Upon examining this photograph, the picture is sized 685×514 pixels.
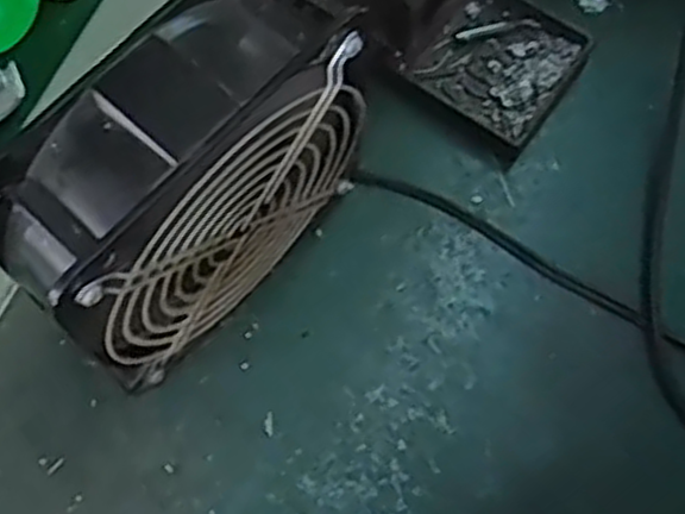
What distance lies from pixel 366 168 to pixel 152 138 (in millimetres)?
165

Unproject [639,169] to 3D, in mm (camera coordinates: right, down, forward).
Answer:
(139, -41, 447)

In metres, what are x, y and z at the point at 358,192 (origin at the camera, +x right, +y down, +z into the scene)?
(0.007, -0.030, 0.437)

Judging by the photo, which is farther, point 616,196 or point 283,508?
point 616,196

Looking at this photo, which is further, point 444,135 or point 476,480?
point 444,135

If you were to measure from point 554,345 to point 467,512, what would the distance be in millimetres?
81

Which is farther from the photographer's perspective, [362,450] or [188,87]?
[362,450]

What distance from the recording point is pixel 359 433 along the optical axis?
40.4 cm

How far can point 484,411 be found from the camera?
405 mm

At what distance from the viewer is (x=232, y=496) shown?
395mm

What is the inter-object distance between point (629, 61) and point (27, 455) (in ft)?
1.06

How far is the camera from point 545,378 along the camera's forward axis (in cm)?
40.9

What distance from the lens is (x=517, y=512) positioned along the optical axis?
0.39m

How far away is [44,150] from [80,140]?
13mm

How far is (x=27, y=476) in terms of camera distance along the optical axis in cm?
39.5

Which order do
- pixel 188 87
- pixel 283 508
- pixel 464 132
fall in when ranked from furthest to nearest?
pixel 464 132
pixel 283 508
pixel 188 87

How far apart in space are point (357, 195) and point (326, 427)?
0.354 ft

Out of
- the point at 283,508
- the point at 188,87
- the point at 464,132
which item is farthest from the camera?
the point at 464,132

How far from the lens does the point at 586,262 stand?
16.86 inches

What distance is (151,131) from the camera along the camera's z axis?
0.949 ft

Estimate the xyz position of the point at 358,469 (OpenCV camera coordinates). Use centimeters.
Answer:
(0.7, 9.0, 39.8)

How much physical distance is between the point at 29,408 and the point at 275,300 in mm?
119

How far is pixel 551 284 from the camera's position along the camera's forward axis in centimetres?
42.2
